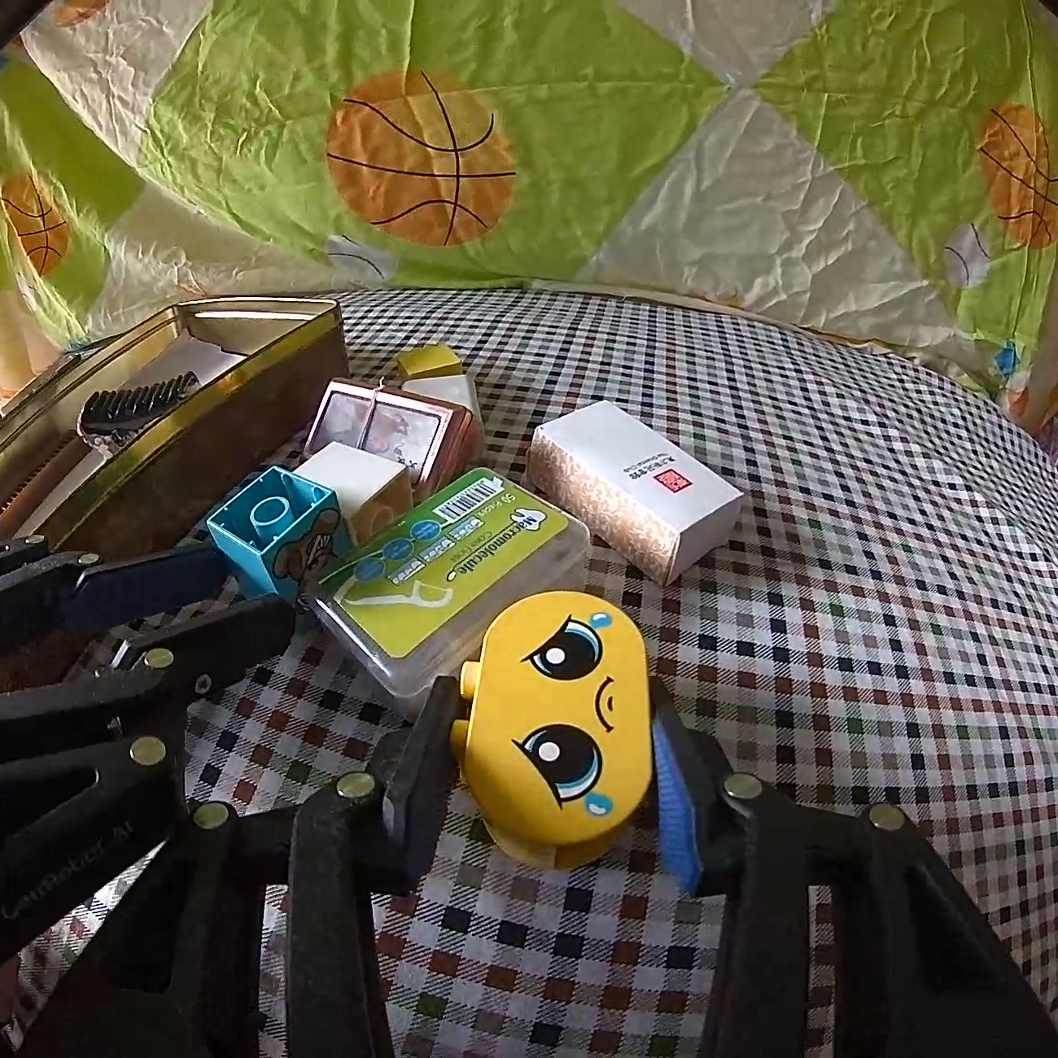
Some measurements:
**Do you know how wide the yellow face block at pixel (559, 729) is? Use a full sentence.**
The span of the yellow face block at pixel (559, 729) from edge to edge is 3.8 cm.

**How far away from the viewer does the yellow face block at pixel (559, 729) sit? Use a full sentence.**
Along the camera's viewing axis, the yellow face block at pixel (559, 729) is 9.8 cm out.

